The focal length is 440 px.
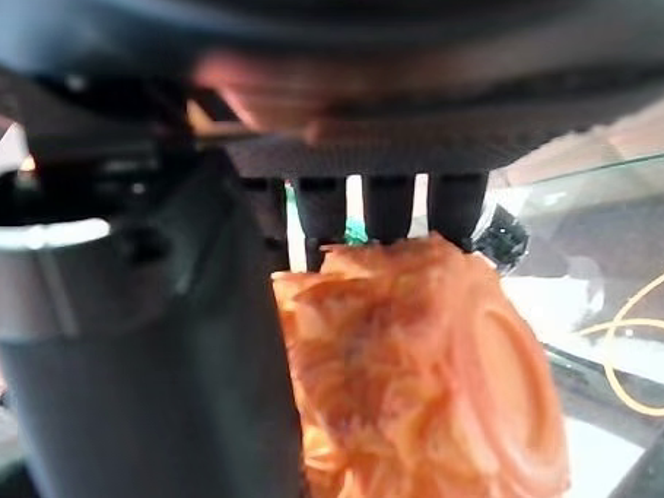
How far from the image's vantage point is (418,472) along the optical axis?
8.1 centimetres

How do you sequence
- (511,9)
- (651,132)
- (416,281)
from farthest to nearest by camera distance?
(651,132)
(416,281)
(511,9)

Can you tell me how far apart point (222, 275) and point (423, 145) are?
0.115 ft

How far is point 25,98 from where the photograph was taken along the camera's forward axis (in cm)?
5.1

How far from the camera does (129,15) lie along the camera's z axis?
4.4cm

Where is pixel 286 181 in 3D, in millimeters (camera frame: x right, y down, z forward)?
(-11, -16, 113)

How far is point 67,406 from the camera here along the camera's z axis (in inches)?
2.01

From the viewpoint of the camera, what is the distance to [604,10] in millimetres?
44

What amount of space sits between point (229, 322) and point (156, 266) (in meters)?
0.012

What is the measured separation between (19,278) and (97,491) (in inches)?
1.14

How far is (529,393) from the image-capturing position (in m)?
0.094

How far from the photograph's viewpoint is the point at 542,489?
0.086m

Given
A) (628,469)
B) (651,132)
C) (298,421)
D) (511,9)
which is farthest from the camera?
(651,132)

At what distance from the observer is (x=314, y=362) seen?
8.9 centimetres

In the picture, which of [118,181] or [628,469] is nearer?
[118,181]

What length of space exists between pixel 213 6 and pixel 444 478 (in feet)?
0.272

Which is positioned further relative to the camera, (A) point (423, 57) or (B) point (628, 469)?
(B) point (628, 469)

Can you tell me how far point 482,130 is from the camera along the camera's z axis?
0.059 m

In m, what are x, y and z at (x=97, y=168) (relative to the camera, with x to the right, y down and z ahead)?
(-0.027, -0.009, 0.053)

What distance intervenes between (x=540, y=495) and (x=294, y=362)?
5.9 cm

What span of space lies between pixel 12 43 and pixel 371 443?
7.8 centimetres

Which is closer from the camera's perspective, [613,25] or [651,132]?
[613,25]

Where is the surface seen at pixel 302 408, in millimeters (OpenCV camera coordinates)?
(-6, 32, 87)
